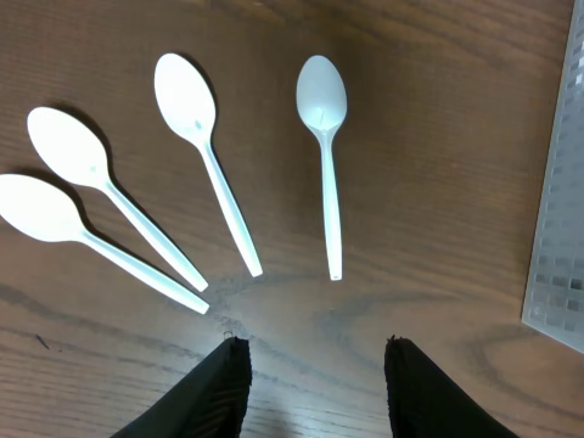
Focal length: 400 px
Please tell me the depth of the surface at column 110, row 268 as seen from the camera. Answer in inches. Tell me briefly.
From the viewpoint of this photo, the surface at column 110, row 268 is 11.4 inches away.

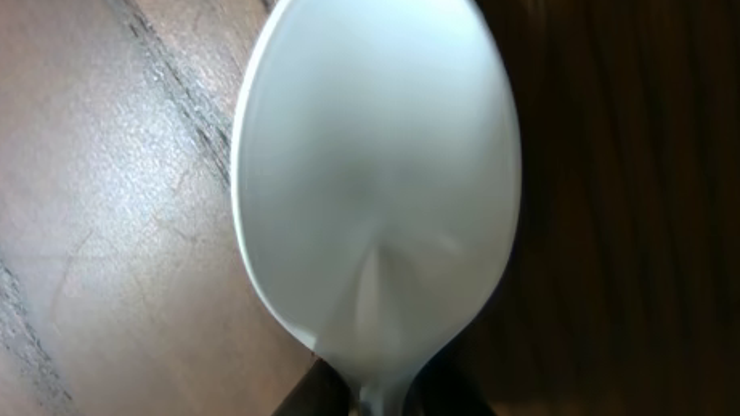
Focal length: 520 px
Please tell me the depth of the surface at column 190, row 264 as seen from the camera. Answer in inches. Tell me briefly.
From the viewpoint of this photo, the surface at column 190, row 264 is 3.4 inches away.

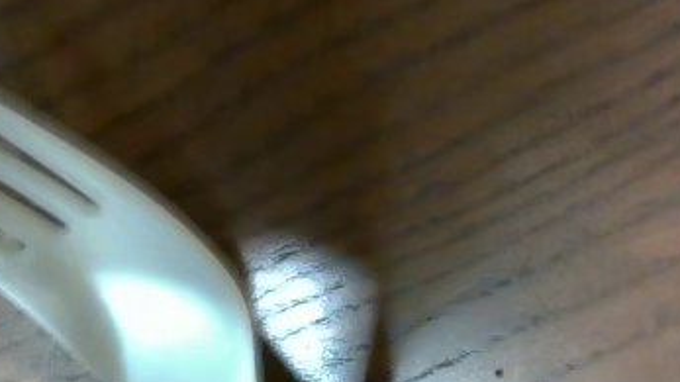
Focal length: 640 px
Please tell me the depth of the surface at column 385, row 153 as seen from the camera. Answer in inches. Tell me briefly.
From the viewpoint of this photo, the surface at column 385, row 153 is 3.0 inches away.

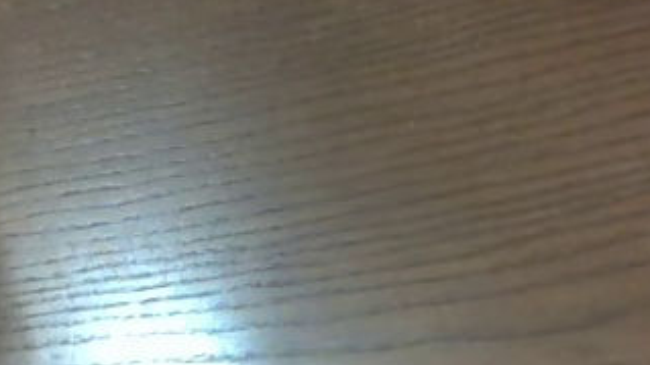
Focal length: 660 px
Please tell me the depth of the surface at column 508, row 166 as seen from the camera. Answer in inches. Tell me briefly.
From the viewpoint of this photo, the surface at column 508, row 166 is 8.7 inches away.

